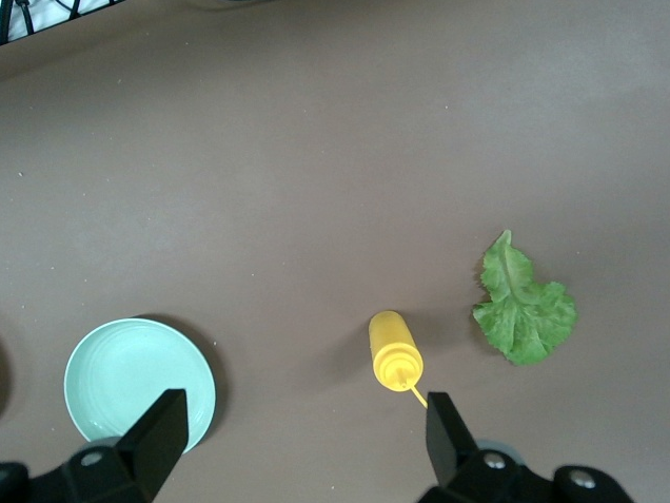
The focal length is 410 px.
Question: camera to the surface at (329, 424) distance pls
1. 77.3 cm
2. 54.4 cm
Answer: 2.

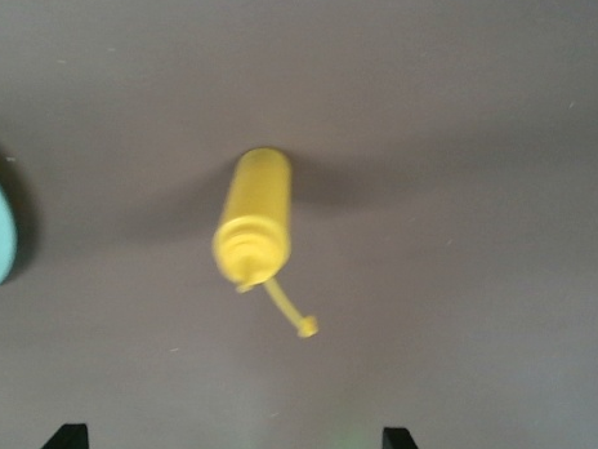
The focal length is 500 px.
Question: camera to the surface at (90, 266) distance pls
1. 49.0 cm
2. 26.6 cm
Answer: 1.

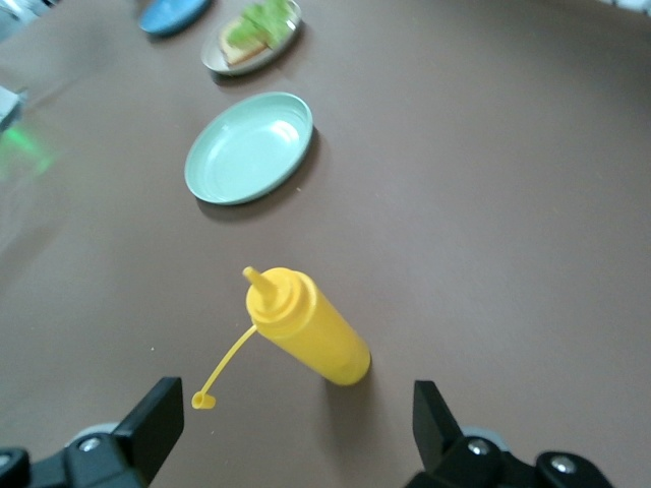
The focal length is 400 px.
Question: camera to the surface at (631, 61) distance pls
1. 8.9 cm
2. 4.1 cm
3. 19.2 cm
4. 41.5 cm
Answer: 4.

